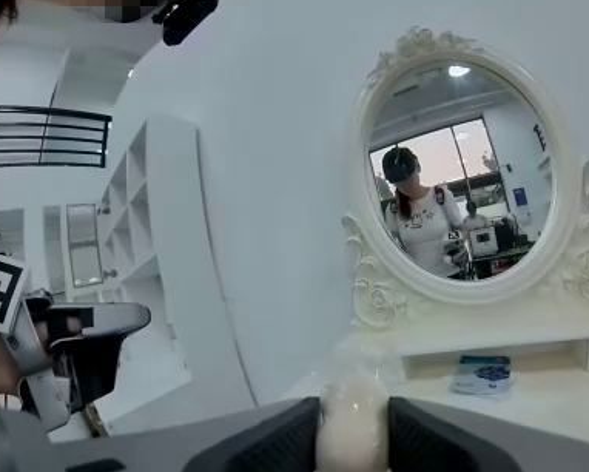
How far is the spot at pixel column 460, row 124 from me, looking through this camera? Report lengths in m. A rough figure will do. Reply in plain English. I'd say 0.46 metres.
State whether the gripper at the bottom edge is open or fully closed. Partly open, around a pale object
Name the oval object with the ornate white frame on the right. A mirror
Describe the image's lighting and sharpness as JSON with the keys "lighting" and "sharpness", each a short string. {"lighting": "bright indoor light with a cool tone", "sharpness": "somewhat soft"}
Give me the range from the camera to the spot at pixel column 506, row 432. Report lengths in m. A rough figure will do. Reply in plain English. I'd estimate 0.04 metres.
